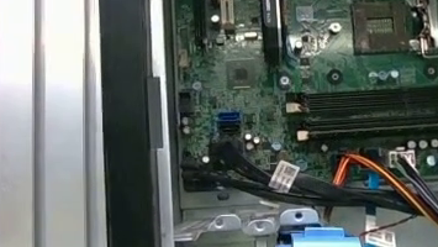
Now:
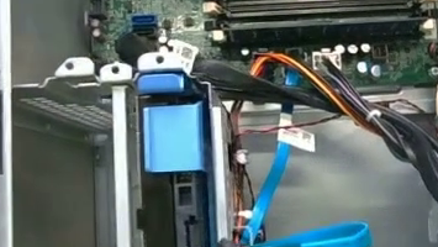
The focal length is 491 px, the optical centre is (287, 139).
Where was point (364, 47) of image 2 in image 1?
[434, 142]
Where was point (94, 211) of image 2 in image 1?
out of view
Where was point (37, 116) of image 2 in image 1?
hidden
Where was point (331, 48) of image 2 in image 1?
[405, 146]
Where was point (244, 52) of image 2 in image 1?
[324, 148]
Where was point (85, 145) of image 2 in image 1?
hidden
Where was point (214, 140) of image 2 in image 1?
out of view
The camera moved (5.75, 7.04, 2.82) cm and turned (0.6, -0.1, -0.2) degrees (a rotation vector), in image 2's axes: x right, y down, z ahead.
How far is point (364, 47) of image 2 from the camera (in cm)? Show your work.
Same point in image 1: (434, 142)
Lens distortion: small
Without the rotation = (434, 142) rotated by (-0.6, 0.1, 0.2) degrees = (435, 148)
Parallax in y = 148 - 47 = 101 px
Pixels from centre = 148 - 139 = 9 px
Depth = (focal length * move down - pixels from centre * move ahead) / parallax = (491 * 7.04 - 9 * 2.82) / 101 = (3456.64 - 25.38) / 101 = 3431.26 / 101 = 34.0 cm
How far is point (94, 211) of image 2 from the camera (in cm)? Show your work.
Same point in image 1: out of view, so can't triangulate
Depth by eye ≈ 34.3 cm
